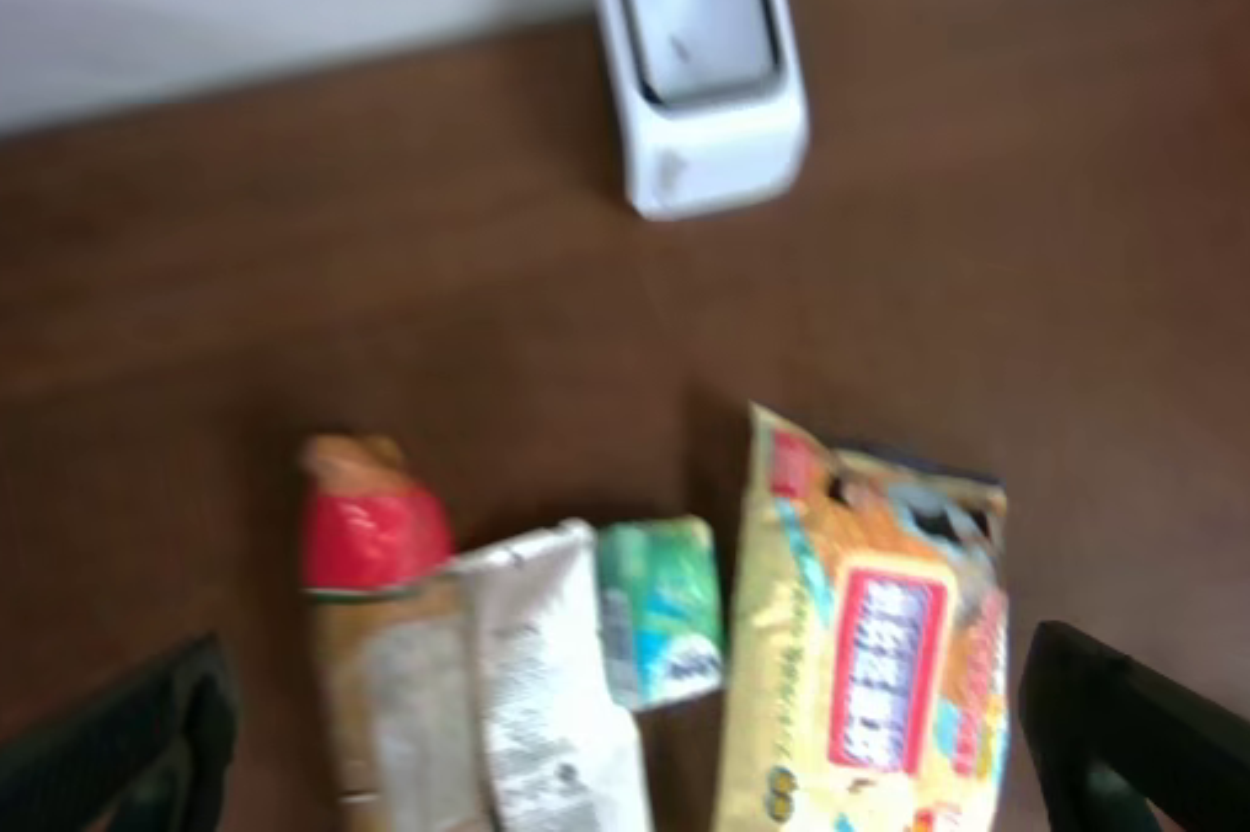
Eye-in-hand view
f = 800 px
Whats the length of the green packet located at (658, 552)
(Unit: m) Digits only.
0.076
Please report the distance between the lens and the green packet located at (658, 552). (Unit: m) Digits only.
0.352
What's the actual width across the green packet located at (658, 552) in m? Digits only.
0.052
